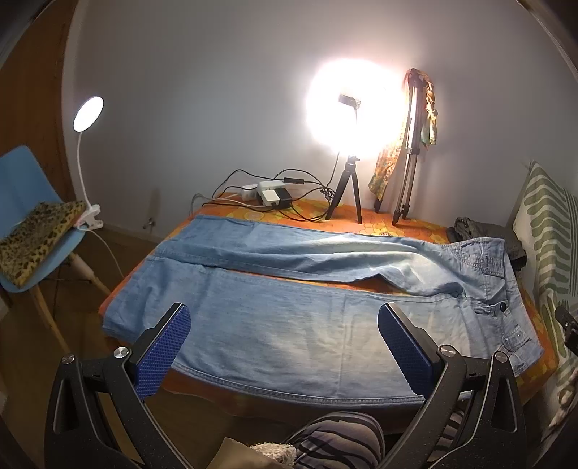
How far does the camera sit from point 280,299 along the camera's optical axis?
37.4cm

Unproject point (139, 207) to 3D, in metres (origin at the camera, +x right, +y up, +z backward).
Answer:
(-0.772, 0.174, -0.971)

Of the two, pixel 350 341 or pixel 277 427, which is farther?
pixel 277 427

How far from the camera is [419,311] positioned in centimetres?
34.7

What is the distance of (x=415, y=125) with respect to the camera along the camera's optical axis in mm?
471

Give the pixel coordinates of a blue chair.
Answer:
(24, 180)

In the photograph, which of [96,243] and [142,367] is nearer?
[142,367]

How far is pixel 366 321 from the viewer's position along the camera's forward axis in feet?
1.102

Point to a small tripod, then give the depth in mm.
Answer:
(352, 166), 569 mm

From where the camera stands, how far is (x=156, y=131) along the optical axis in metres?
0.726

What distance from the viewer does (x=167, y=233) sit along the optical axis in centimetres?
102.1

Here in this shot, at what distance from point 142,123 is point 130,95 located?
174mm

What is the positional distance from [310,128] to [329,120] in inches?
2.59

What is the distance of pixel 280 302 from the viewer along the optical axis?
14.53 inches

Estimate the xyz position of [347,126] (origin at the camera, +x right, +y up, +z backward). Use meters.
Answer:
(0.167, 0.311, -0.530)

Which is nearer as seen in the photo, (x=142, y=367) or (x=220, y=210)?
(x=142, y=367)

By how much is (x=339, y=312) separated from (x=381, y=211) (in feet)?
1.557

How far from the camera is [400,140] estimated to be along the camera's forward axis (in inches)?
20.65

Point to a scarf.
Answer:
(390, 160)

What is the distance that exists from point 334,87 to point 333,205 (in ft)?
1.189
